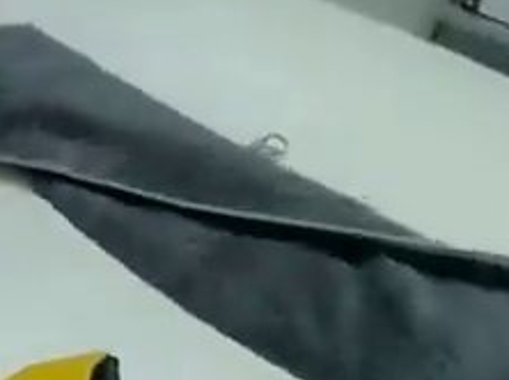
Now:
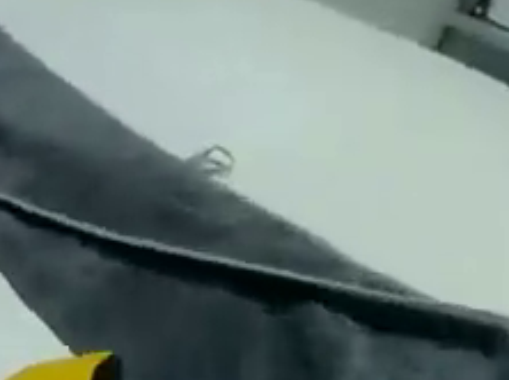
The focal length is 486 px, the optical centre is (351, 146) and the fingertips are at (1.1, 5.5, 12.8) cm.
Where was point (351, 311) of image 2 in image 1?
[413, 262]
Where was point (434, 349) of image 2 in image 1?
[481, 291]
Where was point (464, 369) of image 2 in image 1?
[507, 307]
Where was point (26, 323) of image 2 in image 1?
[130, 291]
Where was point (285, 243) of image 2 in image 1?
[349, 210]
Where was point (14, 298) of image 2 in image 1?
[123, 270]
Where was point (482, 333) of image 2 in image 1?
out of view
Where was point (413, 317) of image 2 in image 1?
[466, 265]
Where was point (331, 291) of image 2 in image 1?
[395, 246]
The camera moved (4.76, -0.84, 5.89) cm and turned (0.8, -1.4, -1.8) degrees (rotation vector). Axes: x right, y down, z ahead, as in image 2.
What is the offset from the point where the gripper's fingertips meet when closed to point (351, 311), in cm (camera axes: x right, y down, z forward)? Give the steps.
Match in image 1: (413, 262)
Lens distortion: small
Corrected for the turn = (413, 262) rotated by (-0.8, 1.4, 1.8) degrees = (422, 272)
Disparity in x = 422 - 351 = 71 px
Pixels from centre = 422 - 351 = 71 px
Depth = (focal length * move right - pixels from centre * move ahead) / disparity = (486 * 4.76 - 71 * 5.89) / 71 = (2313.36 - 418.19) / 71 = 1895.17 / 71 = 26.7 cm
Right of the camera ≈ 0.0 cm
Down from the camera ≈ 9.4 cm
Offset = (right, down, depth) - fingertips = (0.0, 9.4, 26.7) - (1.1, 5.5, 12.8) = (-1.1, 3.9, 13.9) cm
Is that point where the fingertips would close? no
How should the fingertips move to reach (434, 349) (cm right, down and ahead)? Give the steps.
Match in image 1: (481, 291)
Lens distortion: large, but it mostly cancels out here
Corrected for the turn = (481, 291) rotated by (-0.8, 1.4, 1.8) degrees = (490, 304)
Disparity in x = 490 - 434 = 56 px
Pixels from centre = 490 - 351 = 139 px
Depth = (focal length * move right - pixels from centre * move ahead) / disparity = (486 * 4.76 - 139 * 5.89) / 56 = (2313.36 - 818.71) / 56 = 1494.65 / 56 = 26.7 cm
Right of the camera ≈ 4.9 cm
Down from the camera ≈ 11.9 cm
Offset = (right, down, depth) - fingertips = (4.9, 11.9, 26.7) - (1.1, 5.5, 12.8) = (3.8, 6.4, 13.9) cm
Is that point where the fingertips would close? no
